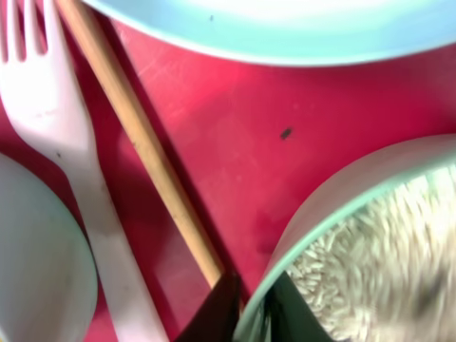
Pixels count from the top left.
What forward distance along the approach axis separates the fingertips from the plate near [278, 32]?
0.4 inches
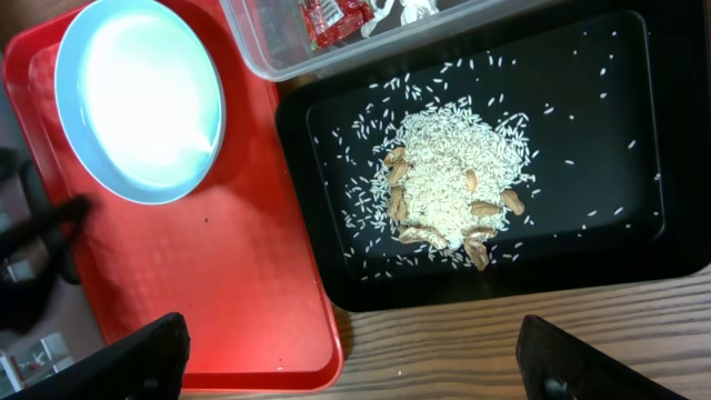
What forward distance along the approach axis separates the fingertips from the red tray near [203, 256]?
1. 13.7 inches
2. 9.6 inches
2.
